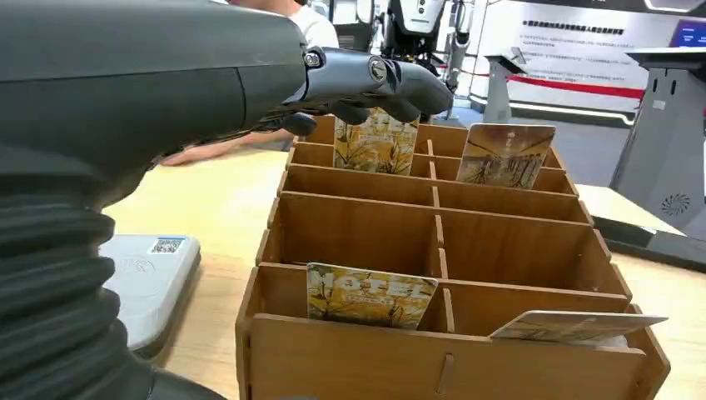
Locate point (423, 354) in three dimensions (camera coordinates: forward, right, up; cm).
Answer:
(17.3, 3.4, -7.3)

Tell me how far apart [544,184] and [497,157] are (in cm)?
5.5

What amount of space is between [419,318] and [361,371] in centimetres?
4.0

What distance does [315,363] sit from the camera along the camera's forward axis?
0.179 metres

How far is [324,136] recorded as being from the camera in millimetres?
284

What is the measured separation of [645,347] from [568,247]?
7.3 cm

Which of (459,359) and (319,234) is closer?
(459,359)

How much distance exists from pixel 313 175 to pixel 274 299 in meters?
0.088

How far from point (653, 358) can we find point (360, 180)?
0.593 ft

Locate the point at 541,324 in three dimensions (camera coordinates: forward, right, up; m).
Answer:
(0.148, 0.078, -0.050)

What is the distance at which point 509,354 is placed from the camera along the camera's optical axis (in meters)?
0.172

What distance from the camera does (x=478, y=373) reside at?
0.177 m

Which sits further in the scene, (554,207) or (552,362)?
(554,207)

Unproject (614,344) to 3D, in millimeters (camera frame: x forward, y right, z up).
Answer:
(178, 131, -71)

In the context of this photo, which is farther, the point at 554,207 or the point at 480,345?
the point at 554,207

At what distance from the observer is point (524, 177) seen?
25.0 cm

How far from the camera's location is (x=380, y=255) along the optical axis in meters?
0.244

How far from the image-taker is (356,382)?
18.3cm

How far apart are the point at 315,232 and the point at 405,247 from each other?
0.061 meters

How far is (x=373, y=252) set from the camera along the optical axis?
243mm

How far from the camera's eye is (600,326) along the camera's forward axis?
0.149 meters
